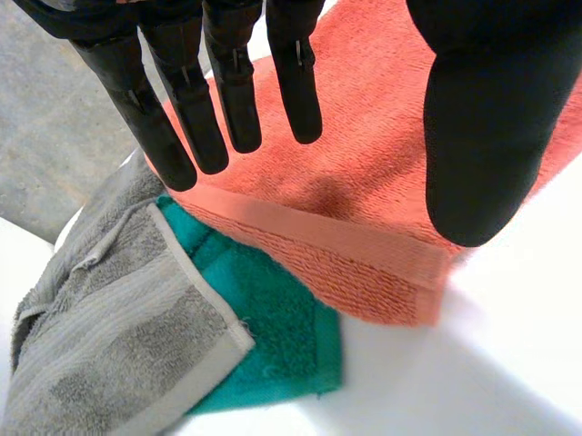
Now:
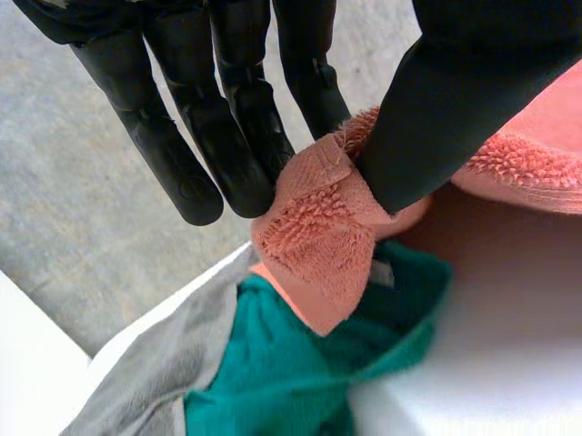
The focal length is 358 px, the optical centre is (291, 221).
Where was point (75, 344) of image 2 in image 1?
[32, 234]
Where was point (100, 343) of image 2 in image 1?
[58, 231]
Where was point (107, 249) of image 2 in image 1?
[27, 129]
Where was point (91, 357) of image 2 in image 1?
[52, 242]
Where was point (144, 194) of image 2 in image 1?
[47, 59]
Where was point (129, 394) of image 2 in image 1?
[101, 212]
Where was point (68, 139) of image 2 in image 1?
out of view
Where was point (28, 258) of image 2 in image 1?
out of view
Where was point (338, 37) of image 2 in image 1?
out of view
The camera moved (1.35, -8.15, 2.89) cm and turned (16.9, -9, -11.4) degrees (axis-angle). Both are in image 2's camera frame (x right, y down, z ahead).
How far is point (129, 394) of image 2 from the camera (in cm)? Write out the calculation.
Match in image 1: (101, 212)
Lens distortion: small
With the camera's turn undone = (101, 212) rotated by (-16.9, 9, 11.4) degrees = (160, 285)
Disparity in y = 285 - 394 = -109 px
Pixels from centre = 285 - 221 = 64 px
Depth = (focal length · move down - pixels from centre · move ahead) / disparity = (358 · (-8.15) - 64 · 2.89) / (-109) = (-2917.7 - 184.96) / (-109) = -3102.66 / (-109) = 28.5 cm
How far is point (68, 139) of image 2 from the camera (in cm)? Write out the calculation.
Match in image 1: out of view, so can't triangulate
Estimated depth ≈ 52.6 cm
